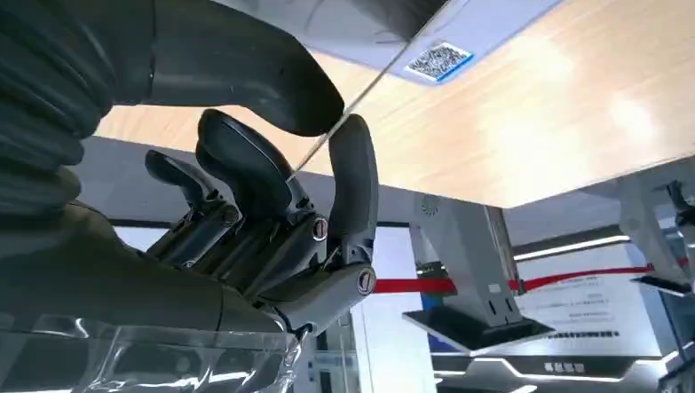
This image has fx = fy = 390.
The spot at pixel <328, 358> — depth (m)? Depth: 2.90 m.
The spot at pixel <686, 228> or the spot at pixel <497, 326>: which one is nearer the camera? The spot at pixel <497, 326> is closer to the camera.
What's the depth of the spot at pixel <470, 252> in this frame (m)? The depth is 1.43 m.
